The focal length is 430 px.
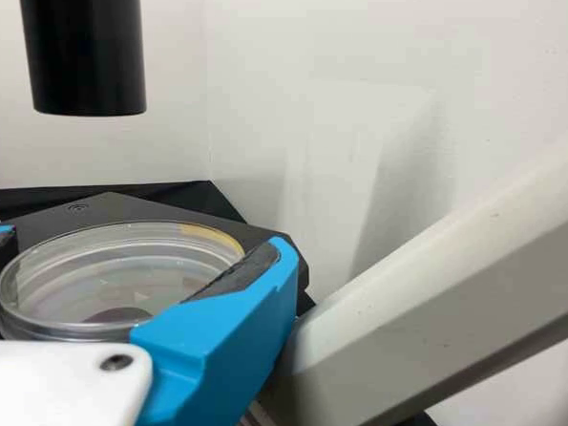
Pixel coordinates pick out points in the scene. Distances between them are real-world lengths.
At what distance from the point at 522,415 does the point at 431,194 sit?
0.492ft

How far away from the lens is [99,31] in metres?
0.168

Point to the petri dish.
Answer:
(115, 276)

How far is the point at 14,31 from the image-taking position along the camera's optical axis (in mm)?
684

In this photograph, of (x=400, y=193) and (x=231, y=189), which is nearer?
(x=400, y=193)

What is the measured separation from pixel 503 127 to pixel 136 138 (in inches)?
27.94

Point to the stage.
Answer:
(134, 207)

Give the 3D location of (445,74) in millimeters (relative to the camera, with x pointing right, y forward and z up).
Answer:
(109, 293, 93)

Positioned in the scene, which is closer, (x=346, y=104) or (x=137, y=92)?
(x=137, y=92)

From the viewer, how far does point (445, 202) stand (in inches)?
11.97

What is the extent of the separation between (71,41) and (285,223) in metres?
0.422

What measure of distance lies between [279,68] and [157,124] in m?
0.379

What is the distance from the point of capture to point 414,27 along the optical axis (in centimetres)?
31.5

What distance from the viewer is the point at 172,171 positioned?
2.862 ft

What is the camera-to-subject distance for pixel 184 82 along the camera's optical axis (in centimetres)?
82.0

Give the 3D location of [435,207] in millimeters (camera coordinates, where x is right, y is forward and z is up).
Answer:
(109, 312, 4)

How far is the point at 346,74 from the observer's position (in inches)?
15.89

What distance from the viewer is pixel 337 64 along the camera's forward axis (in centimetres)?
41.5

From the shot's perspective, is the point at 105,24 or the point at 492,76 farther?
the point at 492,76
